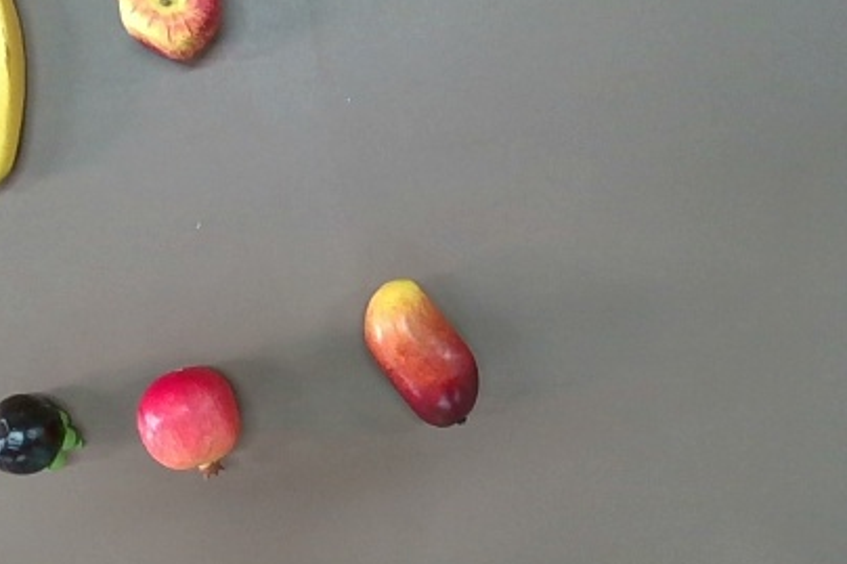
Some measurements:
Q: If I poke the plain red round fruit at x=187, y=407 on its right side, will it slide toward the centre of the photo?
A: no
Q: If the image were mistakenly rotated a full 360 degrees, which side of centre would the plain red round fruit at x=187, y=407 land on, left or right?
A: left
